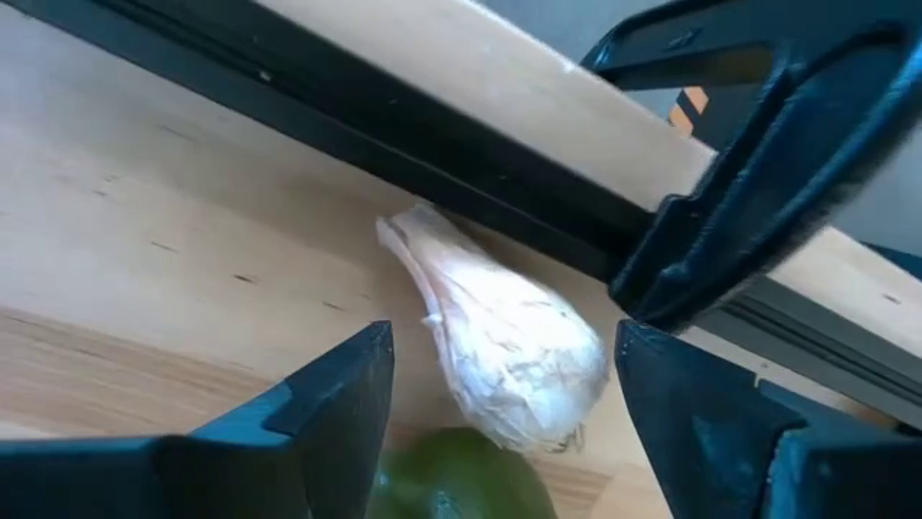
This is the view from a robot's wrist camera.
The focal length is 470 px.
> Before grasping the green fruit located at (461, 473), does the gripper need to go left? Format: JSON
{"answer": true}
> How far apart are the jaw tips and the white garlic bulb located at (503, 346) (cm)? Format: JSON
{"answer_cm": 0.9}
